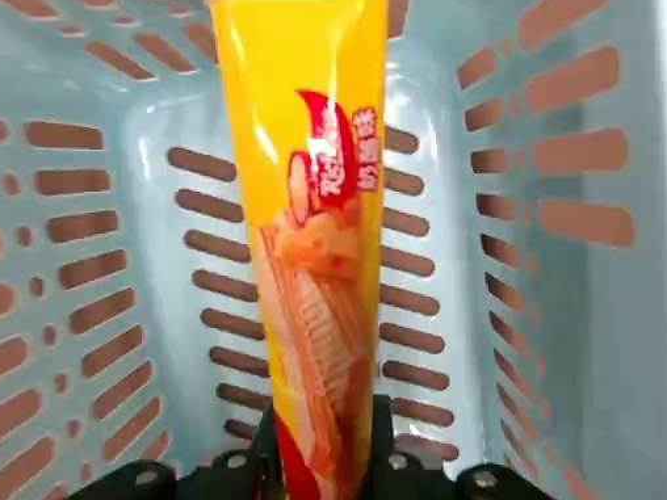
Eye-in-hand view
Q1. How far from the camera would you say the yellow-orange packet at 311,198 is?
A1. 0.097 m

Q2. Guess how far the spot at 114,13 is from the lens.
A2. 0.173 m

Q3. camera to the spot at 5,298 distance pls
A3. 0.180 m

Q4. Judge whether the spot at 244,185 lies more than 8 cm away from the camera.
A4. yes

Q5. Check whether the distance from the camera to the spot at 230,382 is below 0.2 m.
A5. no

